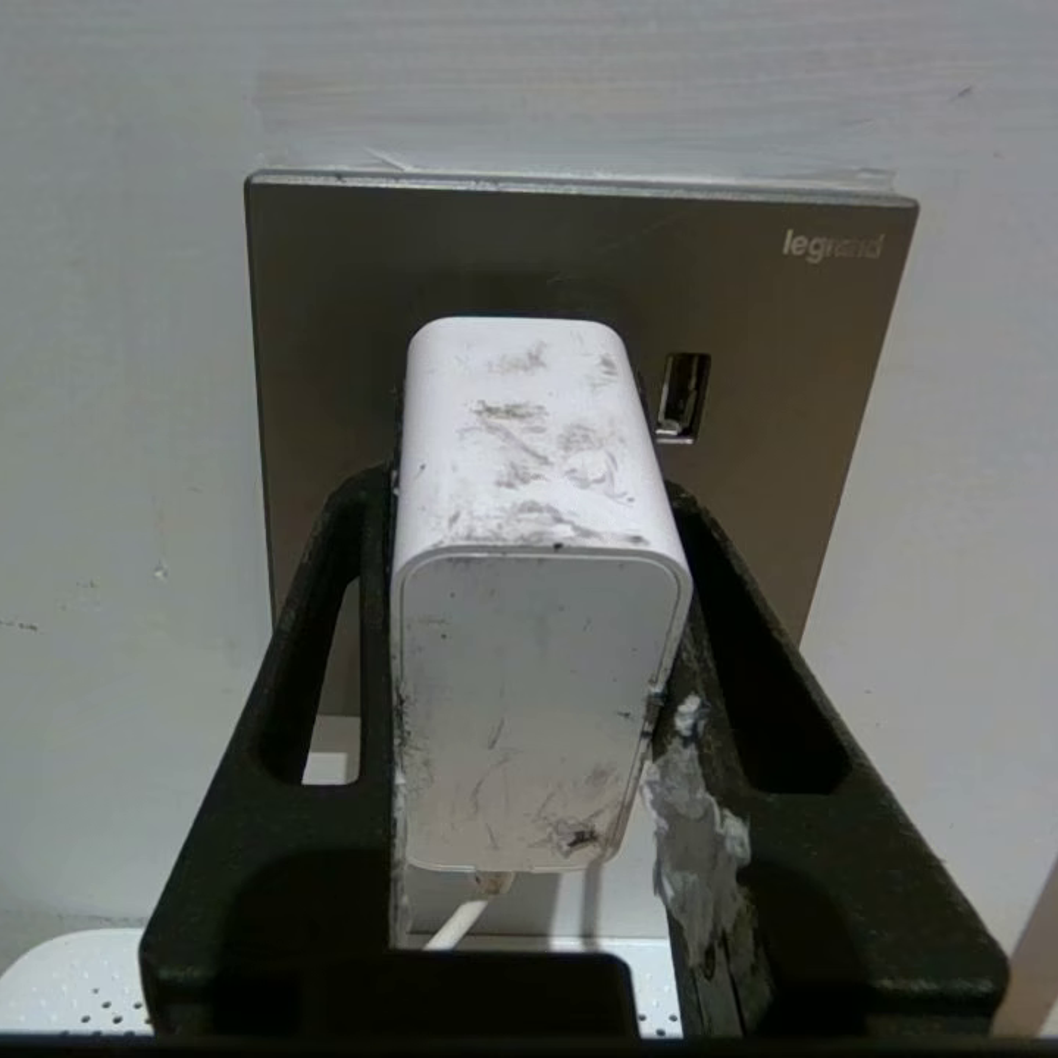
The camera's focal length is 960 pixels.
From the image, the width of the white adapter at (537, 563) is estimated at 29mm.
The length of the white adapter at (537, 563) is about 70mm.
